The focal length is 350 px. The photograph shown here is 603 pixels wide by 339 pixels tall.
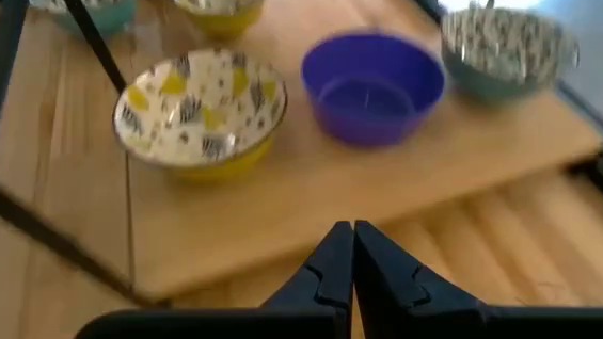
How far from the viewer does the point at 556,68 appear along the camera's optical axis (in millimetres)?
279

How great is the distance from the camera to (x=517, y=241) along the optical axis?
9.91 inches

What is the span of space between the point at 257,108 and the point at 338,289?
0.795 ft

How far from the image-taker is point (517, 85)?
0.28m

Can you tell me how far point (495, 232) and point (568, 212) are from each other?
0.06 m

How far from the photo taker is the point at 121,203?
0.987 ft

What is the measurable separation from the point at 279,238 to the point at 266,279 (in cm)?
3.6

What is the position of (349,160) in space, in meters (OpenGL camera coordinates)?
(0.040, 0.007, -0.282)

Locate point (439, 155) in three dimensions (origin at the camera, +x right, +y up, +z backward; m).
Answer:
(0.115, 0.012, -0.281)

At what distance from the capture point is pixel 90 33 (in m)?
0.28

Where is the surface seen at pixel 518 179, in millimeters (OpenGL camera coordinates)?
(179, -8, -273)

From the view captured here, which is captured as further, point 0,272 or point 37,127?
point 37,127

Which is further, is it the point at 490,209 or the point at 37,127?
the point at 37,127

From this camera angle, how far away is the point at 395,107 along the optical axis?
1.034 feet

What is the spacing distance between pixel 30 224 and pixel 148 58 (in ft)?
1.17

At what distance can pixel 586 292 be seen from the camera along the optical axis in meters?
0.22

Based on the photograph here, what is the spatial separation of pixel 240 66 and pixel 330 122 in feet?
0.28

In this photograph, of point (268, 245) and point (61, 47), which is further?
point (61, 47)

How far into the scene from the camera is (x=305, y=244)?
24.0cm

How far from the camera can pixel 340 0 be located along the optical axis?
0.52 metres
